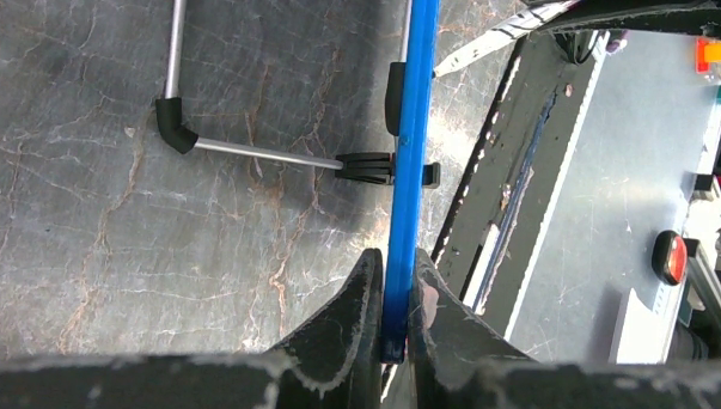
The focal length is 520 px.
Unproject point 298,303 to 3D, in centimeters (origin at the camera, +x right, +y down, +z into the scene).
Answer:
(-3.4, 5.5, 29.5)

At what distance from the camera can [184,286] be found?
25.1cm

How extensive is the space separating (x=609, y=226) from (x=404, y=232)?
52.5 cm

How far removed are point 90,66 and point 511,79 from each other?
1.014ft

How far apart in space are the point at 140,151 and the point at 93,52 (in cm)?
4.3

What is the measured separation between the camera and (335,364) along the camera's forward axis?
0.074 m

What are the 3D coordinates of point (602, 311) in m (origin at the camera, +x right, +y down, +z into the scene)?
(0.275, 0.122, 0.570)

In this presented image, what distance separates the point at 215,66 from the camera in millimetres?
250

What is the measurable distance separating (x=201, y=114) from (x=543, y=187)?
321 millimetres

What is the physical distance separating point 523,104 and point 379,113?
0.549 ft

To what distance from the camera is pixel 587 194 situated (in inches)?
20.53

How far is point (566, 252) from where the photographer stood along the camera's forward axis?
49.8 centimetres

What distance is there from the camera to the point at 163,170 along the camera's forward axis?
0.239 m

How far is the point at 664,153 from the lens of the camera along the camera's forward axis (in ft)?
2.198

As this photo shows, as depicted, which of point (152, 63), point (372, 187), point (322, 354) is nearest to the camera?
point (322, 354)

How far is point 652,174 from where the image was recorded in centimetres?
64.3

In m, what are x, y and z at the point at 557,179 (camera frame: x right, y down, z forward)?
(0.187, -0.023, 0.476)

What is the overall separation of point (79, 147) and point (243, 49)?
87 mm

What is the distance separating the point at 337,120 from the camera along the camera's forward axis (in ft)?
0.984

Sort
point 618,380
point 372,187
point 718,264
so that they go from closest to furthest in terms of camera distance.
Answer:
1. point 618,380
2. point 372,187
3. point 718,264

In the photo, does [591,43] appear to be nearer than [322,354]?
No

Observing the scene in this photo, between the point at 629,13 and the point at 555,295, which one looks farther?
the point at 555,295

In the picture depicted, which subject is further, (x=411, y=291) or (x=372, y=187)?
(x=372, y=187)
